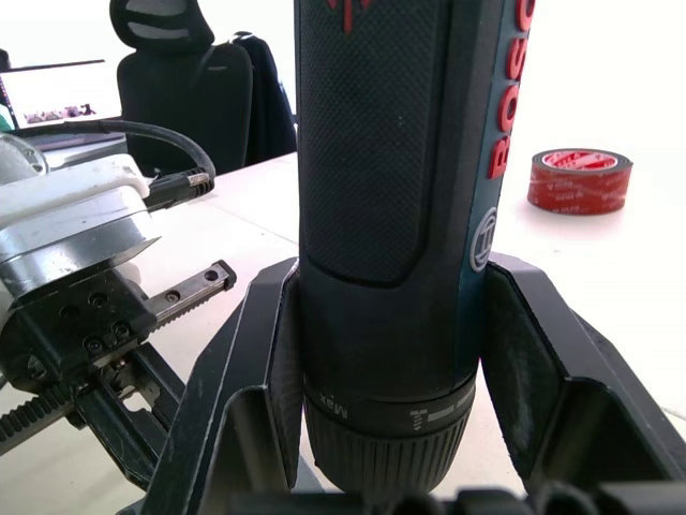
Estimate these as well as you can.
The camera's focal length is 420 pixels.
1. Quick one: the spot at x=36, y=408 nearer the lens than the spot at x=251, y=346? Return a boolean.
False
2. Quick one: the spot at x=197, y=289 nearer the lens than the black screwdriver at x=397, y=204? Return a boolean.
False
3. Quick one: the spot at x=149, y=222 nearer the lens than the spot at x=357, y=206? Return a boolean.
False
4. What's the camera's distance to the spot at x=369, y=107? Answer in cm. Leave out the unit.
6.0
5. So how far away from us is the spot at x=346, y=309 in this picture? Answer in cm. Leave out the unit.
7.2
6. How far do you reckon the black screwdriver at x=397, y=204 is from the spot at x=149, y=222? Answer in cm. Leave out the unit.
7.9
